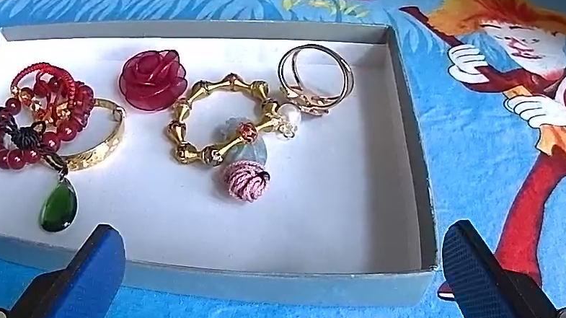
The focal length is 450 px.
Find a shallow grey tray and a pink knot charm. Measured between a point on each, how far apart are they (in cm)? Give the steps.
Shallow grey tray: at (416, 156), depth ≈ 19.9 cm
Pink knot charm: at (241, 179), depth ≈ 19.8 cm
Offset in the image plane ≈ 8.1 cm
Depth offset = 19.9 − 19.8 = 0.1 cm
Total distance = √(offset in the image plane² + depth offset²) = √(8.1² + 0.1²) = 8.1 cm
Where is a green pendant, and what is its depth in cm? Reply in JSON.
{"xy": [58, 211], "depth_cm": 19.7}
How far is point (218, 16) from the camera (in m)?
0.354
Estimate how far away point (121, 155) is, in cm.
23.3
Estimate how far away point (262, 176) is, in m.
0.204
